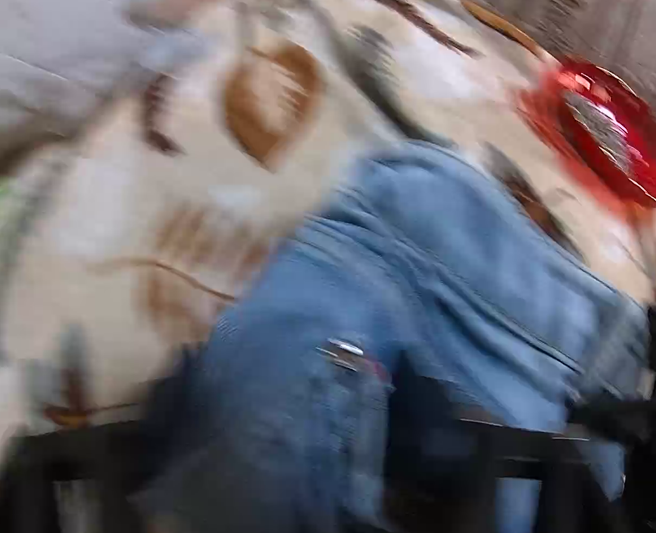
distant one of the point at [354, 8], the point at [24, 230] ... The point at [354, 8].
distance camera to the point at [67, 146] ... 24.3 cm.
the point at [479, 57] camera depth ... 30.2 cm.
